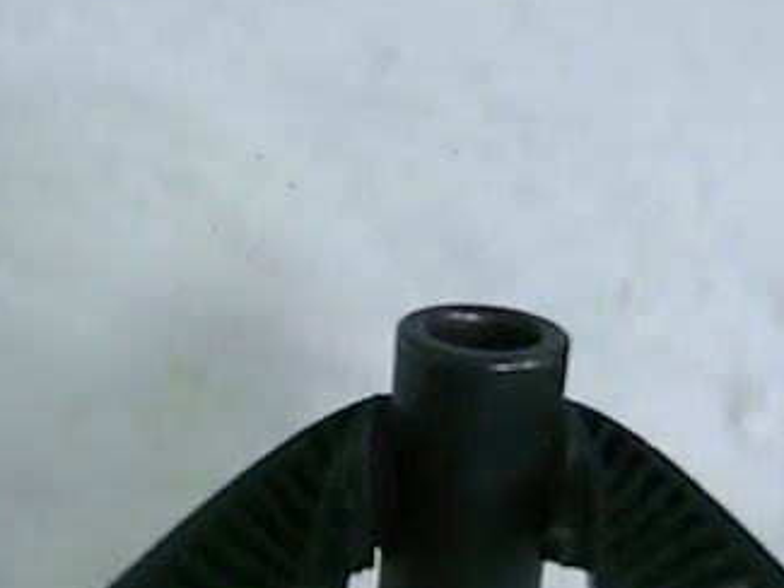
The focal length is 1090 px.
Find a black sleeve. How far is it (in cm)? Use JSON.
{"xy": [474, 475], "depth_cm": 12.0}
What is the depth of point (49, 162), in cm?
23.7
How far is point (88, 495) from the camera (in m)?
0.198
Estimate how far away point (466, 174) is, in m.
0.256
